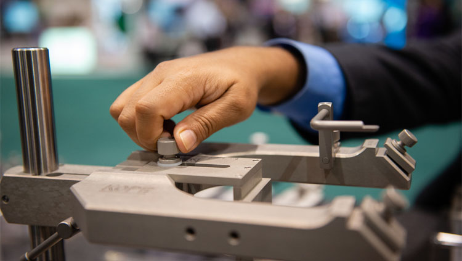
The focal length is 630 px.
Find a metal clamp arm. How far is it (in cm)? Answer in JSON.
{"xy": [339, 124], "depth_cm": 46.2}
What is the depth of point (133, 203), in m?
0.44
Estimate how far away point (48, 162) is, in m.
0.54
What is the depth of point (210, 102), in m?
0.58
